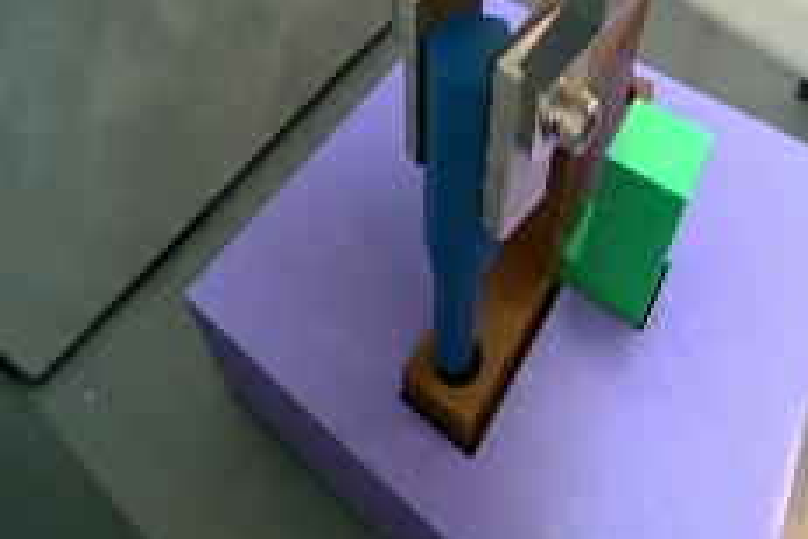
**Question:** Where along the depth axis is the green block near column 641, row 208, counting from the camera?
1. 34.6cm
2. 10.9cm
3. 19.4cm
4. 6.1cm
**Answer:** 3

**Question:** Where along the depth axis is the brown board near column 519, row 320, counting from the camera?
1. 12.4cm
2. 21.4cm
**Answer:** 2

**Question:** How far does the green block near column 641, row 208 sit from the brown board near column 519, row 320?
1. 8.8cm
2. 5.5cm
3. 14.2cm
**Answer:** 2

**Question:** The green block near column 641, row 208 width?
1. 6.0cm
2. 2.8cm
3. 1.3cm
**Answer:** 2

